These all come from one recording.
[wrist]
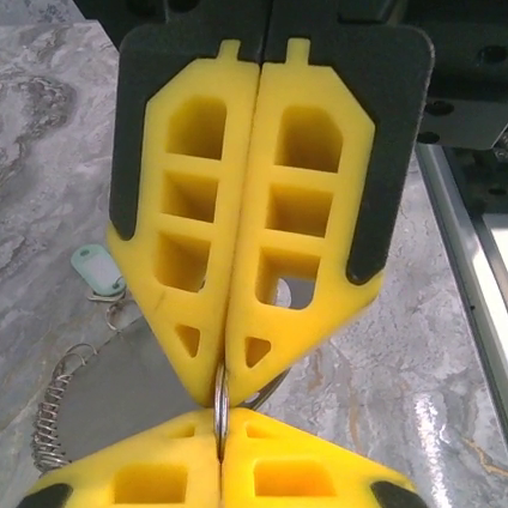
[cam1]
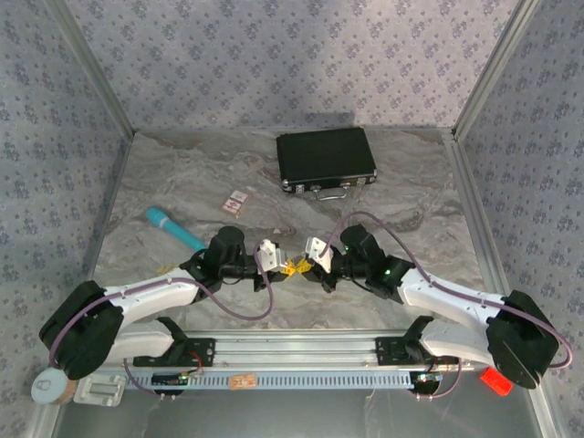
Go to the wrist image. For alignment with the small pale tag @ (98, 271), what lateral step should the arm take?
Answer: 73 mm left
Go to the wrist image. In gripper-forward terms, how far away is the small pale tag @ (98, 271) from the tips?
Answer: roughly 188 mm
